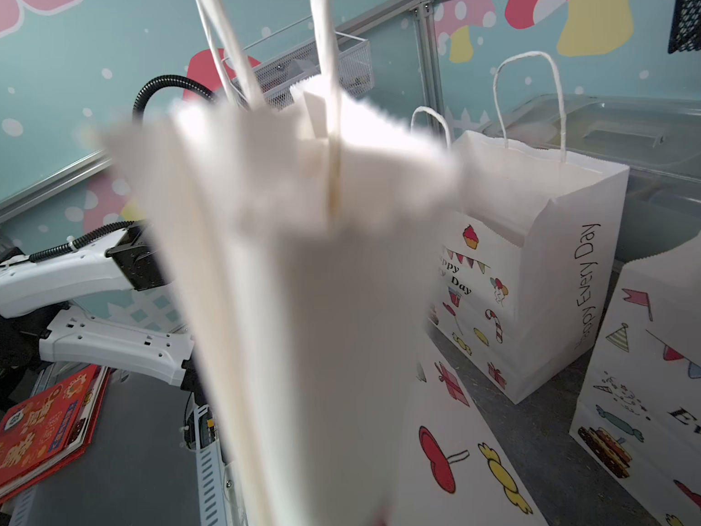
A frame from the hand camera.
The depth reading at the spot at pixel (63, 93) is 19.1 in.
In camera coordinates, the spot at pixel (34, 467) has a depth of 21.8 in.
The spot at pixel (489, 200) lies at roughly 19.0 in from the camera.
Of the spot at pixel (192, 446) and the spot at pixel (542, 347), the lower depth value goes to the spot at pixel (542, 347).
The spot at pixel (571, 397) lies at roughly 17.4 in from the camera.
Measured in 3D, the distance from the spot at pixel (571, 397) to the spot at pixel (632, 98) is 16.7 in.
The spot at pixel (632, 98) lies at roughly 19.7 in from the camera.
